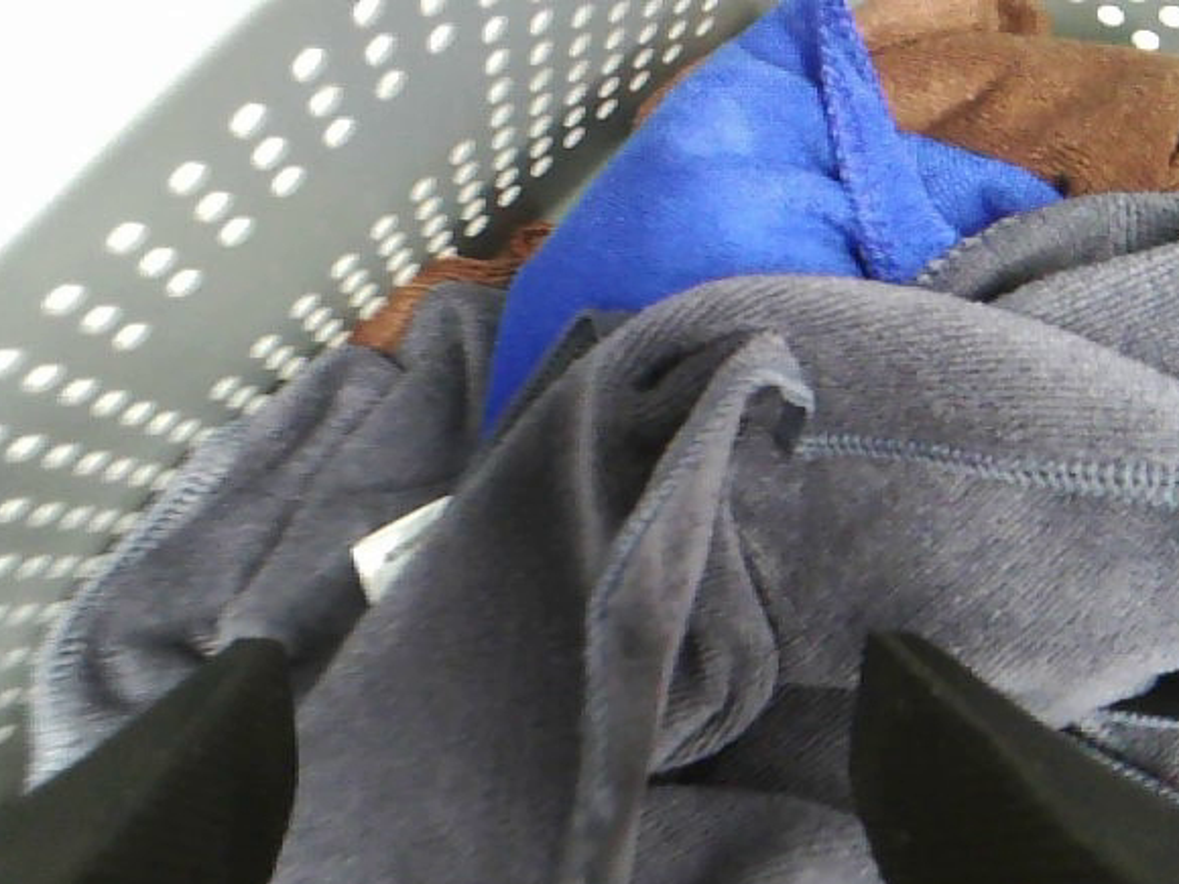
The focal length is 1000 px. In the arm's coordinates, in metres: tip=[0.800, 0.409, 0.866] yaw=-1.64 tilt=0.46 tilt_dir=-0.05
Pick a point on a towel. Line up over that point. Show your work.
Towel: at (771, 163)
Spot straight below the gripper: (567, 668)
Error right in the image ≈ 0.038 m
Error up in the image ≈ 0.093 m
Image right, in the arm's axes = (cos(yaw), sin(yaw)) = (cos(-1.64), sin(-1.64)) = (-0.069, -0.998)
Image up, in the arm's axes = (-sin(yaw), cos(yaw)) = (0.998, -0.069)
Move = error right × image right + error up × image up = 0.038 × (-0.069, -0.998) + 0.093 × (0.998, -0.069) = (0.090, -0.044) m
Goal = tip + move = (0.800, 0.409) + (0.090, -0.044) = (0.890, 0.365) m
Distance to move = √(0.090² + (-0.044)²) = 0.100 m
Lined up before moving (within 0.02 m)? 0.100 ≥ 0.02, so no
